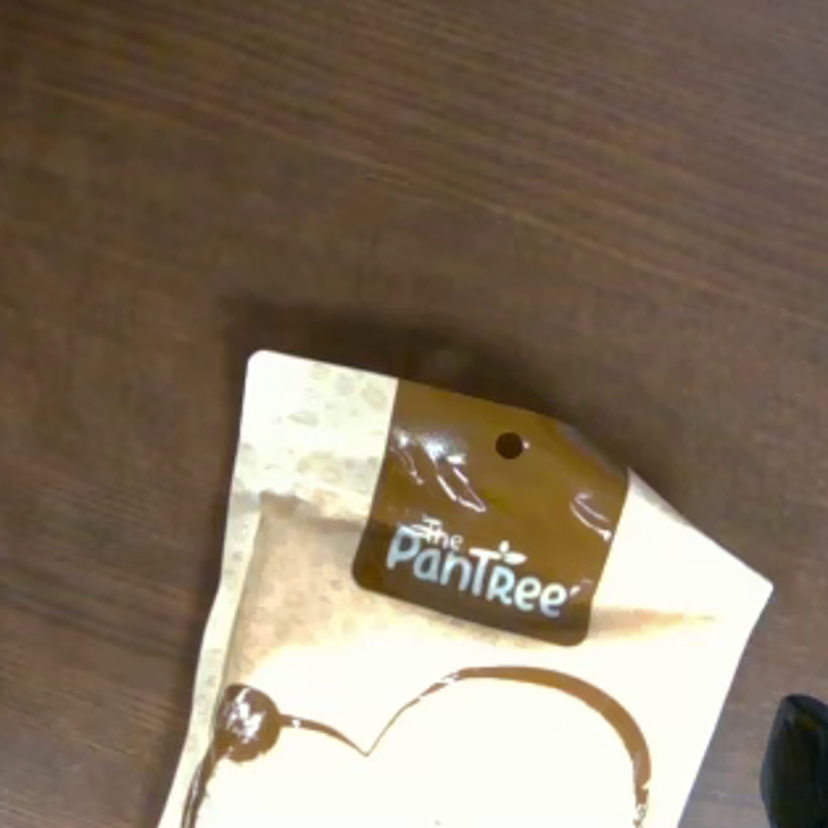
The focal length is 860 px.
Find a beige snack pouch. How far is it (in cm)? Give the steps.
Location: (478, 631)
Edge pixels: (207, 636), (708, 739)
Apparent size = √((708 − 207)² + (739 − 636)²) = 511 px
True size ≈ 15.0 cm
Distance from the camera = focal length × true size ÷ apparent size = 860 × 15.0 ÷ 511 = 25.2 cm
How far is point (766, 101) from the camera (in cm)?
27.6
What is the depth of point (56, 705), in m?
0.274
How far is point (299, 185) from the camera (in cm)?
27.8
